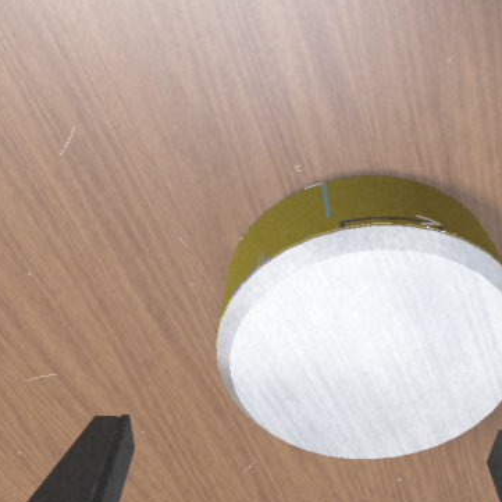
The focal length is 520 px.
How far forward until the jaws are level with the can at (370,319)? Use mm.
19 mm
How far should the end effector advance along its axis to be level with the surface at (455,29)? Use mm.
54 mm
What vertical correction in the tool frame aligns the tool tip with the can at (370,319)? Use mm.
up 21 mm
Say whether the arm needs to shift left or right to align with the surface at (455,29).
right
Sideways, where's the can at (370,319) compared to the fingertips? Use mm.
right 14 mm
